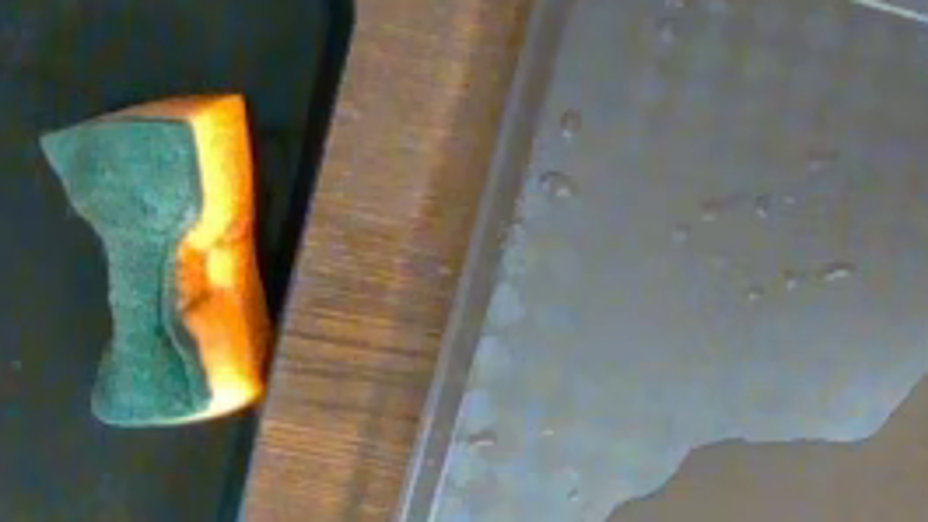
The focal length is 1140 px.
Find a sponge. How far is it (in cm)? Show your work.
Position in the image: (155, 166)
Endpoints: (139, 105), (199, 418)
Size in the image = sqrt((199 - 139)**2 + (418 - 105)**2) = 319 px
Actual size ~ 9.1 cm
Depth = focal length * actual size / size in the image = 1140 * 9.1 / 319 = 32.5 cm
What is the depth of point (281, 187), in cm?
36.5
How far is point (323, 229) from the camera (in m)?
0.368
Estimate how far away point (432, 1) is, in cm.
37.0
